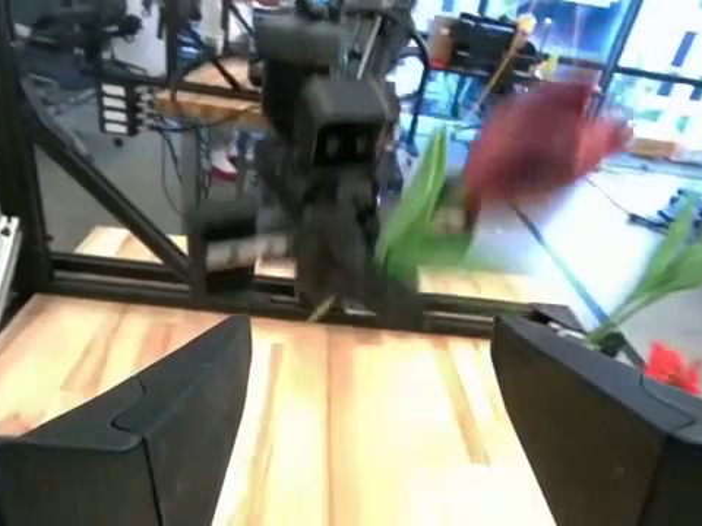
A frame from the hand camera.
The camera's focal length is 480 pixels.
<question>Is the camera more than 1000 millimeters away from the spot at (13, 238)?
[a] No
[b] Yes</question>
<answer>[a] No</answer>
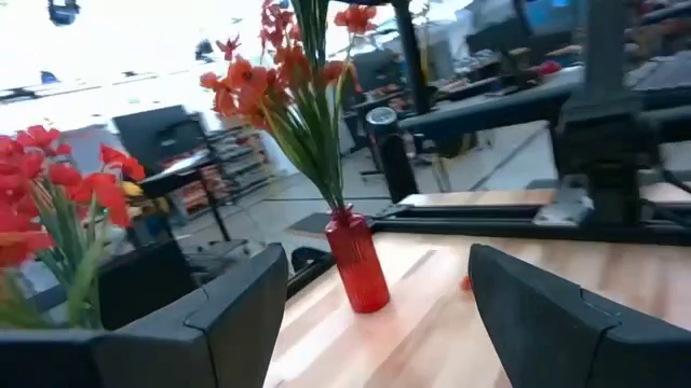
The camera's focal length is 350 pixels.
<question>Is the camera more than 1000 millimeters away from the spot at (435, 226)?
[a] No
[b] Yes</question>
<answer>[a] No</answer>
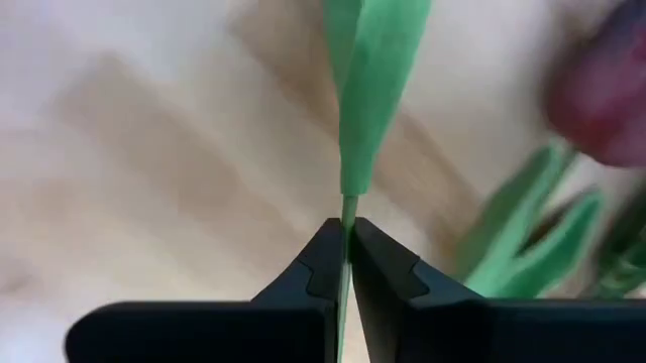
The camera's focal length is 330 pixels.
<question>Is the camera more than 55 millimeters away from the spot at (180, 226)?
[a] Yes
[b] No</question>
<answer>[a] Yes</answer>
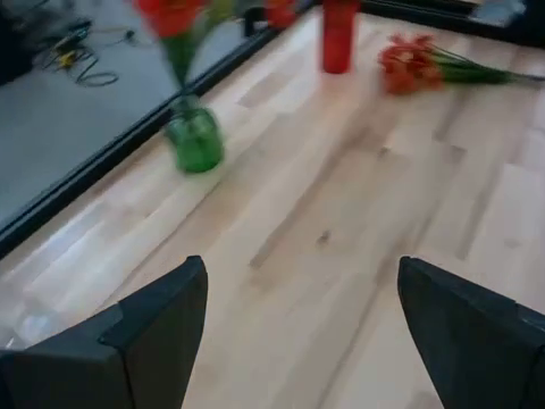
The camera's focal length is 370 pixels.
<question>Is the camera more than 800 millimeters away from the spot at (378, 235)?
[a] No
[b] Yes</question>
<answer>[a] No</answer>
